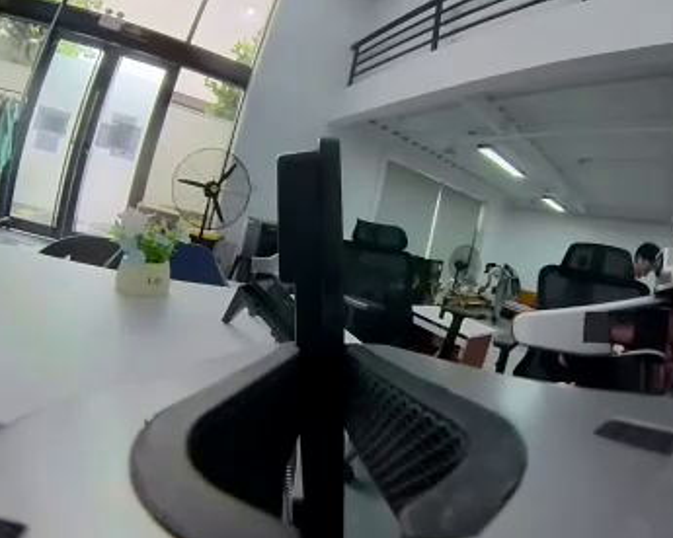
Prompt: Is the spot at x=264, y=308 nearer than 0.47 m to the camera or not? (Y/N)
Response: N

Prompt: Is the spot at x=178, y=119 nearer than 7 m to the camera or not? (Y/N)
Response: Y

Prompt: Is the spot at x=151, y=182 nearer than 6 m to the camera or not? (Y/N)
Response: Y

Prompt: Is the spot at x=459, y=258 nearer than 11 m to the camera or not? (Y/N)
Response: Y

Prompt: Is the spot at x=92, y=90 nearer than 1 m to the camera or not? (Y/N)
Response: N

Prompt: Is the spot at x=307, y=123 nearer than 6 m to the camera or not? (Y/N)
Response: Y

